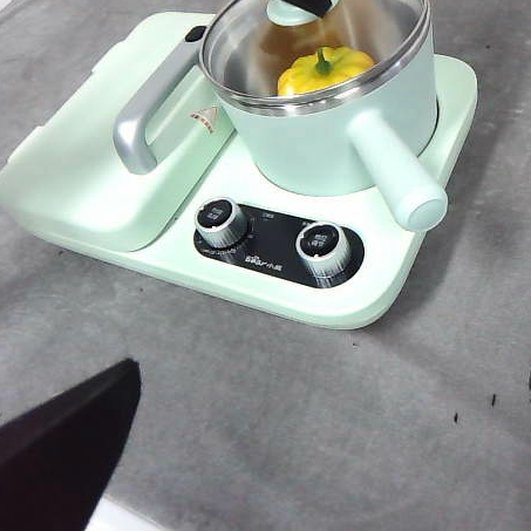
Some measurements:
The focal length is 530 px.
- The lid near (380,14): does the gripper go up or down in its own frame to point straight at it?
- up
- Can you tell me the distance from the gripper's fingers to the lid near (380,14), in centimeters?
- approximately 33.4 cm
